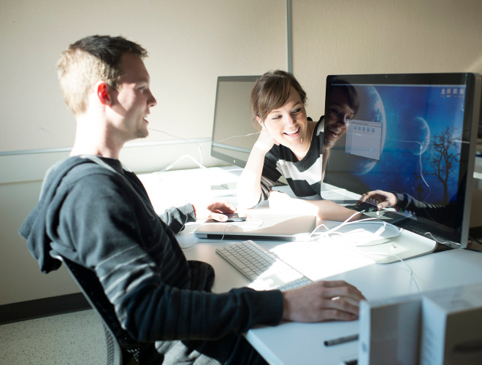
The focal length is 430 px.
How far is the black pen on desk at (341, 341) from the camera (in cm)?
81.5
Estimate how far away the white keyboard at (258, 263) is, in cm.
113.3
